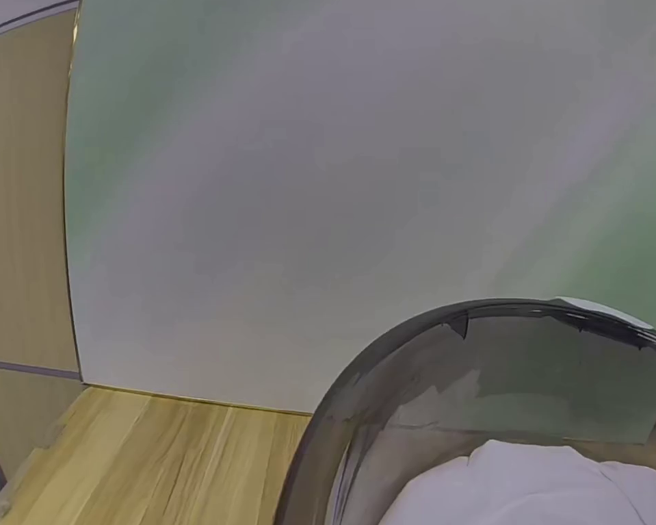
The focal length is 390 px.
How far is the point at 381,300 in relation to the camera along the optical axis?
55.5 centimetres

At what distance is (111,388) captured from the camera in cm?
58.7

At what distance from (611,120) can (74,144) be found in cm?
80.8

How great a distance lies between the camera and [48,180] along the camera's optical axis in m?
0.52

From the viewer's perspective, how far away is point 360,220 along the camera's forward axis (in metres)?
0.54

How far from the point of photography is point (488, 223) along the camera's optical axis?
1.742 ft

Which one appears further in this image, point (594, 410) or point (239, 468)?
point (239, 468)

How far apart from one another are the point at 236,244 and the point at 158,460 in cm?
32.2

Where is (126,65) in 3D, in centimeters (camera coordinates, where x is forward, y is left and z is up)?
(48.8, 28.0, 30.7)

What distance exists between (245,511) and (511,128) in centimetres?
61.7

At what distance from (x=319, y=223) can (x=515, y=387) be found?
1.189ft

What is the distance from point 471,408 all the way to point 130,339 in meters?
0.54

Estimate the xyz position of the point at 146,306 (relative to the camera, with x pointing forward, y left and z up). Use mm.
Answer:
(559, 281, -57)

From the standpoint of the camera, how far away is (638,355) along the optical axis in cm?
22.3

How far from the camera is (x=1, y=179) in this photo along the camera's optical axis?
1.700ft

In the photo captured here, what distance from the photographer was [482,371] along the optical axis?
21.4 cm

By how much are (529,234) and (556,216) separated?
2.14 inches

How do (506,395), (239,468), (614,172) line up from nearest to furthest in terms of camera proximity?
(506,395), (239,468), (614,172)

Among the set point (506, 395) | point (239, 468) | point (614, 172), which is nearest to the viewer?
point (506, 395)

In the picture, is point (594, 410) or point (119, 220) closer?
point (594, 410)

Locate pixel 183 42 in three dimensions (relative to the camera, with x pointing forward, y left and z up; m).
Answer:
(0.485, 0.192, 0.324)

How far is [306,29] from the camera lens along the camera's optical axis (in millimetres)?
485
